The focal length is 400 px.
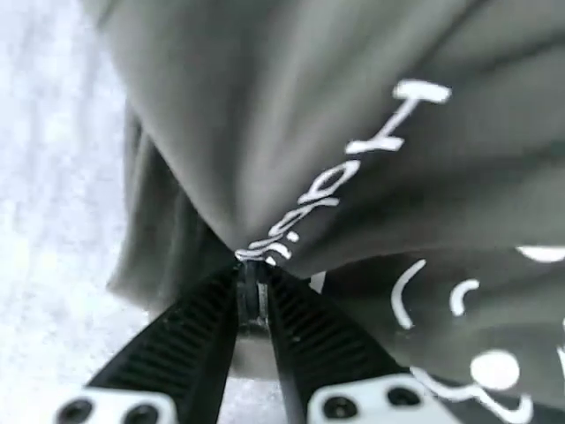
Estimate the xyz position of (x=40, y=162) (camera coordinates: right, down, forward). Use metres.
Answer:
(-0.060, -0.012, 0.105)

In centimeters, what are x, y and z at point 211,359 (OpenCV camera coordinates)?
(-1.4, 3.4, 9.1)

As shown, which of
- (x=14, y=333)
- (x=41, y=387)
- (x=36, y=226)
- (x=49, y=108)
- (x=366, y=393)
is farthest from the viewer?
(x=41, y=387)

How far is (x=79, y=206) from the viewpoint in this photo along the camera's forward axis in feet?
0.38

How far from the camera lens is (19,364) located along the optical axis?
0.576 feet

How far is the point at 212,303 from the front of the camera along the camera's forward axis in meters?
0.11

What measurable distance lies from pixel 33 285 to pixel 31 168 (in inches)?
2.10

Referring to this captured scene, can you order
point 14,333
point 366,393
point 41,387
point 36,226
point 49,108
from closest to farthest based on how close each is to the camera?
point 366,393 < point 49,108 < point 36,226 < point 14,333 < point 41,387

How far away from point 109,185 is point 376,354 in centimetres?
7.9

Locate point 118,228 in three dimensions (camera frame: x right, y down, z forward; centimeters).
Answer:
(-4.5, 0.6, 11.8)

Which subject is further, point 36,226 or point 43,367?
point 43,367

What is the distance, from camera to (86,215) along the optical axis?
0.12 m

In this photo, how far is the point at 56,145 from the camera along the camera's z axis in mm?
102

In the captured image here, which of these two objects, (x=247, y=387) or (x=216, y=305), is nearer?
(x=216, y=305)

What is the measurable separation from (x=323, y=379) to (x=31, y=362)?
15.0 centimetres

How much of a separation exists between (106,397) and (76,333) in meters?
0.10

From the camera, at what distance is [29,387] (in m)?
0.19

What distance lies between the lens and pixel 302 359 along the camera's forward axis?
0.282 ft

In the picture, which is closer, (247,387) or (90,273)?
(90,273)

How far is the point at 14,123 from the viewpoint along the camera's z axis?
0.10m

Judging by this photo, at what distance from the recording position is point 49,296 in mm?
143

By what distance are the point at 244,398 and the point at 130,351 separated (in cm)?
10.8
